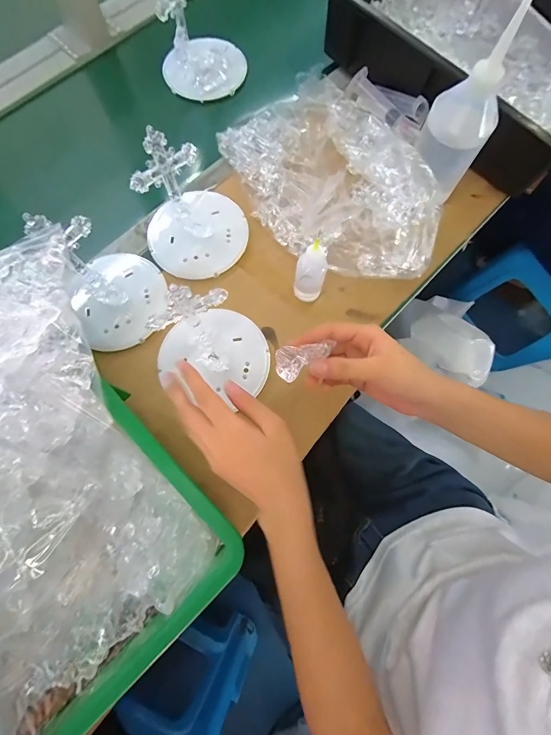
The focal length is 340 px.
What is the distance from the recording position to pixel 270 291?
433 millimetres

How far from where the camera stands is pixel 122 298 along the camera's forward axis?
0.410 metres

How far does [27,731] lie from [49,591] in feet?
0.351

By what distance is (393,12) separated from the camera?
529mm

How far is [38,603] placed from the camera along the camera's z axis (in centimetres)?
30.9

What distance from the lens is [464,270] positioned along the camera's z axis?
108.5cm

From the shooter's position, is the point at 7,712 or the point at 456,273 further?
the point at 456,273

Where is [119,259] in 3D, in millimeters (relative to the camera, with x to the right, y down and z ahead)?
(-199, -138, 438)

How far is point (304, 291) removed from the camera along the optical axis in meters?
0.420

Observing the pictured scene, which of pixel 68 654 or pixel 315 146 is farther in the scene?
pixel 315 146

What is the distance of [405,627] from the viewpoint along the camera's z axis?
0.351m

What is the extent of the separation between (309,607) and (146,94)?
32.15 inches

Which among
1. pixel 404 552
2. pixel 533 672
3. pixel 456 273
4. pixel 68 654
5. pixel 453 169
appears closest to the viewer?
pixel 533 672

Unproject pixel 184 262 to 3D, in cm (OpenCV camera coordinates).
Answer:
(-11.7, -13.5, 44.0)

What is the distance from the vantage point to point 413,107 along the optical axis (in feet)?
1.521

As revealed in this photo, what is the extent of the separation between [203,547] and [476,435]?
280 mm

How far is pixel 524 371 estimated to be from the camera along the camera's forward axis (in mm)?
868

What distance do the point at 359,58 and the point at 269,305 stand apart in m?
0.413

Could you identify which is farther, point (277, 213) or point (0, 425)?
point (277, 213)

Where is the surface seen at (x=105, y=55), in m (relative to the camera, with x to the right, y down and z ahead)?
(-0.283, -0.518, 0.570)

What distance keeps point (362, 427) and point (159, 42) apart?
70.8 centimetres

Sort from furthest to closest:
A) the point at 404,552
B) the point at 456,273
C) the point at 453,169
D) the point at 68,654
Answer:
the point at 456,273 → the point at 453,169 → the point at 404,552 → the point at 68,654

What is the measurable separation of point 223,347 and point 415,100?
419 millimetres
